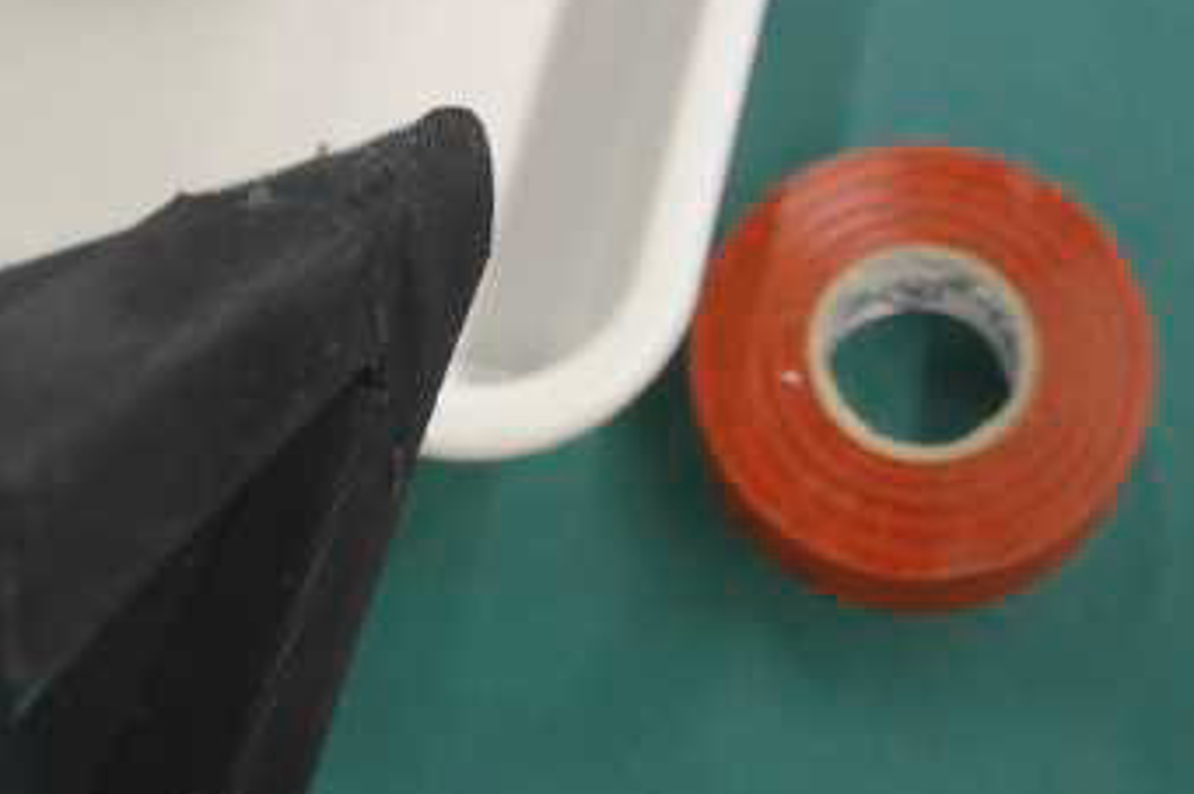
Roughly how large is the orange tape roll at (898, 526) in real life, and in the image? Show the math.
Physical size: about 7.6 cm
Edge pixels: (922, 148), (922, 610)
Size in the image = 610 - 148 = 462 px
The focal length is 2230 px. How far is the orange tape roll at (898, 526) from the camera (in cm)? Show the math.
Depth = focal length * physical size / size in the image = 2230 * 7.6 / 462 = 36.7 cm
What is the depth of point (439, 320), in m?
0.154
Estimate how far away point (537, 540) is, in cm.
35.5
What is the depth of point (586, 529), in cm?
35.6
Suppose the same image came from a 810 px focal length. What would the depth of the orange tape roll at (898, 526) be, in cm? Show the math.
Depth = focal length * physical size / size in the image = 810 * 7.6 / 462 = 13.3 cm
